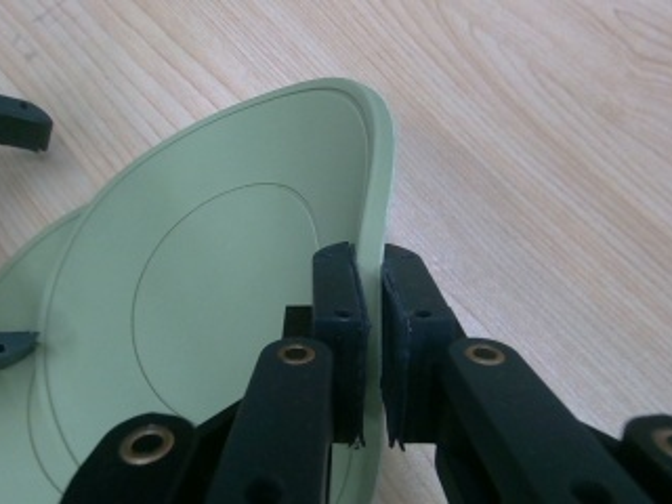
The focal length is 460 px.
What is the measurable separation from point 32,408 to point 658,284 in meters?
0.229

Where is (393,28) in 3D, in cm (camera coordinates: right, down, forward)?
(2.7, -10.4, 21.2)

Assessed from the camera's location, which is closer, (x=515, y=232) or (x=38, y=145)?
(x=515, y=232)

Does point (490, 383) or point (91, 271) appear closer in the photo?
point (490, 383)

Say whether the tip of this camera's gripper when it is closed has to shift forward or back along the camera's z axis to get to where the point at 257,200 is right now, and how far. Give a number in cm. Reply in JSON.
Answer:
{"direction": "forward", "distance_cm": 5.5}

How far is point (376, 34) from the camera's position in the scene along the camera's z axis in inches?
8.35

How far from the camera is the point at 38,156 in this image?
20.9 cm

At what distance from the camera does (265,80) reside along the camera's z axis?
0.209 m

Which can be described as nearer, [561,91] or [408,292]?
[408,292]

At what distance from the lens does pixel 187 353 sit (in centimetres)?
15.9

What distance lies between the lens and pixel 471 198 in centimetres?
18.2

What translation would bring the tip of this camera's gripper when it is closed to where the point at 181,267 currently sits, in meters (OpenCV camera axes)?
(-0.063, -0.001, 0.055)

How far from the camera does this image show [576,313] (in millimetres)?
164

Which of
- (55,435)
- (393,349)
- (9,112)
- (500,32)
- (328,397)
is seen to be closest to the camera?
(328,397)

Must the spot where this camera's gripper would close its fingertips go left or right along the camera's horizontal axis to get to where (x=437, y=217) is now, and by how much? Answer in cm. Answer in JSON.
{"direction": "right", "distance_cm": 3.4}

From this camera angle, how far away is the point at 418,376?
77 mm

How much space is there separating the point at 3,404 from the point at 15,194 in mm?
96

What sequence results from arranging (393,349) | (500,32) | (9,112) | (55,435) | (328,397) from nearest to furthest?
(328,397) < (393,349) < (55,435) < (9,112) < (500,32)

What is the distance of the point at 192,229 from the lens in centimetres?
17.1

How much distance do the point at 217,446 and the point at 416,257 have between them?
61 mm

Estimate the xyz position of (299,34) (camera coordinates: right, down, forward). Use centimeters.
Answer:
(-1.8, -10.4, 21.6)

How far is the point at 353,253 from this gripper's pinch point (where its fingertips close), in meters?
0.008

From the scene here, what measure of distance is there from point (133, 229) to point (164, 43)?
10.7 cm

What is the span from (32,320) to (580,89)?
239 mm

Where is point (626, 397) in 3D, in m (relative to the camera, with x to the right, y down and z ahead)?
(0.097, 0.049, 0.154)

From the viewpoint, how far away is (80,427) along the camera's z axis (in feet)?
0.511

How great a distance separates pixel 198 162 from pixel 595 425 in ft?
0.555
